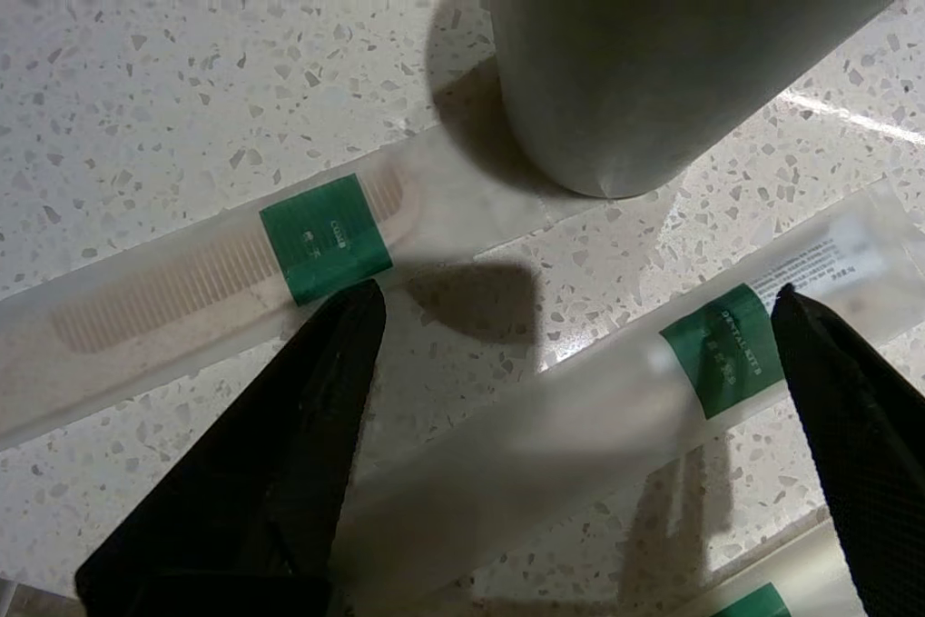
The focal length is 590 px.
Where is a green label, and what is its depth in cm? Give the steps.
Pixel: (331, 253)
Endpoints: (278, 258), (373, 219)
Size in the image = √((373 - 278)² + (258 - 219)²) = 103 px
True size ≈ 2.8 cm
Distance from the camera = focal length × true size / size in the image = 590 × 2.8 / 103 = 16.0 cm
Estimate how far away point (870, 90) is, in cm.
17.3
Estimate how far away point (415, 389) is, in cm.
16.2
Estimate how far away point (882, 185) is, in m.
0.171
